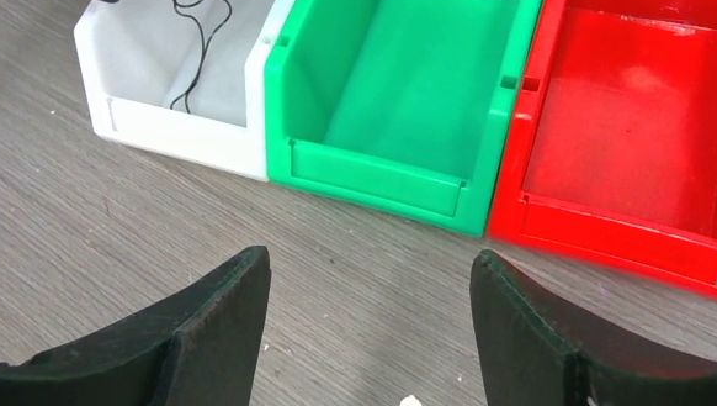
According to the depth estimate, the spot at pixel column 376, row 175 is 27 centimeters from the camera.
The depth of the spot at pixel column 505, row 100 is 23 centimeters.
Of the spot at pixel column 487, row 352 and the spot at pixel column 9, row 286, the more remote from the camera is the spot at pixel column 9, row 286.
